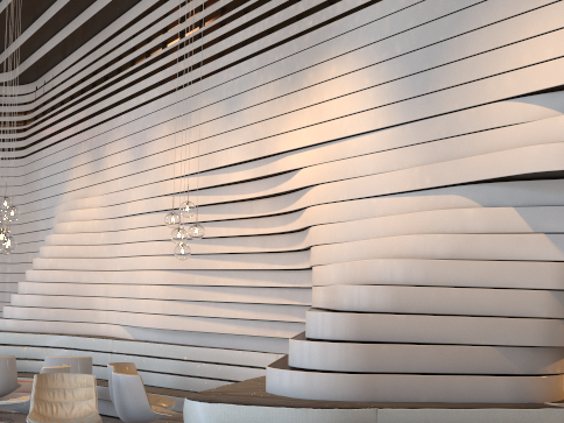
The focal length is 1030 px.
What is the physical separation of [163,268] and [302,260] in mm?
2784

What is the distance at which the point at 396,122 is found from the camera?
810 cm

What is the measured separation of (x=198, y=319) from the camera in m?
11.9

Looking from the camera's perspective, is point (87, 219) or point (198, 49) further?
point (87, 219)

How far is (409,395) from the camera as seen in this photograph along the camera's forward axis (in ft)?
20.7

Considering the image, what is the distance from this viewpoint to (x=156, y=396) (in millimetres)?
10942

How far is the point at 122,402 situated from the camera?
9454 mm

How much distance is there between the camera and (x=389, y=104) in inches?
325

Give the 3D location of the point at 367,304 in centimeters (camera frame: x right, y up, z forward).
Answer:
(55, -60, 670)

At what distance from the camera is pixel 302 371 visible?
250 inches

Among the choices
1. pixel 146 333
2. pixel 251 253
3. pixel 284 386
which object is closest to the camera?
pixel 284 386

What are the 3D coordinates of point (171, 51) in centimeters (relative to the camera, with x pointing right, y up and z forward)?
(-137, 198, 1271)

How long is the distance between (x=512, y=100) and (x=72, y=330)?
866 cm

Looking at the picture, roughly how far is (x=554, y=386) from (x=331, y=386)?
1533 mm

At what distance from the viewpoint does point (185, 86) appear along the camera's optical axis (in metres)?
12.2

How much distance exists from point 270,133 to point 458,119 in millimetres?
2862

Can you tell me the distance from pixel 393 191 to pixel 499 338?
1.80 meters

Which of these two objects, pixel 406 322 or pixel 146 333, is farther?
pixel 146 333

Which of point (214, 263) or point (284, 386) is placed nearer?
point (284, 386)

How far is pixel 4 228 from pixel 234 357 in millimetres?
2931

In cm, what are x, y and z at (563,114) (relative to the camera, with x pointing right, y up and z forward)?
(176, 61, 666)

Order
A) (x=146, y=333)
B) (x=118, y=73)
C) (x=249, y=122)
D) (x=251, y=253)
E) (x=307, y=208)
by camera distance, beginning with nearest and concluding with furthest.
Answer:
(x=307, y=208), (x=249, y=122), (x=251, y=253), (x=146, y=333), (x=118, y=73)

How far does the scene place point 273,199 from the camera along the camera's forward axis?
1032cm
